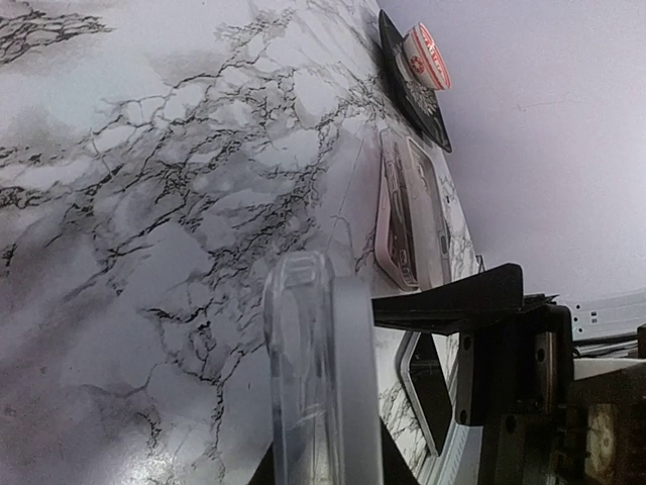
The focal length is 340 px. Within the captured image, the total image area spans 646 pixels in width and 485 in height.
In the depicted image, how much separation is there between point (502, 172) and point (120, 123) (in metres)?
0.67

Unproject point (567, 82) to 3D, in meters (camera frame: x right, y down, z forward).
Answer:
(0.460, -0.322, 0.493)

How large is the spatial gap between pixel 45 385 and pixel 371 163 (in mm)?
300

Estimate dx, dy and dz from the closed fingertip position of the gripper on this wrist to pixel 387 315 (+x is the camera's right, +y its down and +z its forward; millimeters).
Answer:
(25, -24, 54)

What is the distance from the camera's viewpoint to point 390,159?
29.6 centimetres

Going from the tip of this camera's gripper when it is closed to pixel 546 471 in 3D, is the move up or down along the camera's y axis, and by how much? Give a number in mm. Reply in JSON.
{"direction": "down", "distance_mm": 38}

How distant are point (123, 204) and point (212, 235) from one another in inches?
1.80

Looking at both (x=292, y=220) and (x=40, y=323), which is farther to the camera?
(x=292, y=220)

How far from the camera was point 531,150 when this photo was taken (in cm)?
57.6

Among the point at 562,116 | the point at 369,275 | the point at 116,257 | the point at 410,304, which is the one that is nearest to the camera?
the point at 116,257

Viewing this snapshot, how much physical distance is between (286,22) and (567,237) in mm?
666

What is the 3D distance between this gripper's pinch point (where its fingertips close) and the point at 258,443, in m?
0.07

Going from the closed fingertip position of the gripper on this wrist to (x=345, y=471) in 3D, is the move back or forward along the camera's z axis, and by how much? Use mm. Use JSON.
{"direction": "back", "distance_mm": 37}

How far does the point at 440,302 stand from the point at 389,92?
36.3cm

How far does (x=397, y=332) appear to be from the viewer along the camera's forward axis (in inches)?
11.20

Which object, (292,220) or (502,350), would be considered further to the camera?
(292,220)

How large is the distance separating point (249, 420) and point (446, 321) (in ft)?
0.34

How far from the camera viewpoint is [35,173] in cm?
8.9

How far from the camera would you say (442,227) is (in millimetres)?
344

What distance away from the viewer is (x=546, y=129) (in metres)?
0.55

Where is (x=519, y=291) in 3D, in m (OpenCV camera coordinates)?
(0.079, 0.017, 0.127)

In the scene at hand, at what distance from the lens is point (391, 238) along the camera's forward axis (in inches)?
10.91

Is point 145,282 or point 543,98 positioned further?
point 543,98

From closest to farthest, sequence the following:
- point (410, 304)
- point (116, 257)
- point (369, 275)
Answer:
1. point (116, 257)
2. point (410, 304)
3. point (369, 275)

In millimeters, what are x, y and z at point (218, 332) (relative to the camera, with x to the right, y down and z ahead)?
(-50, 37, 144)

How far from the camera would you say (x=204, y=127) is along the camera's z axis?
0.523 ft

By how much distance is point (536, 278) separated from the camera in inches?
26.01
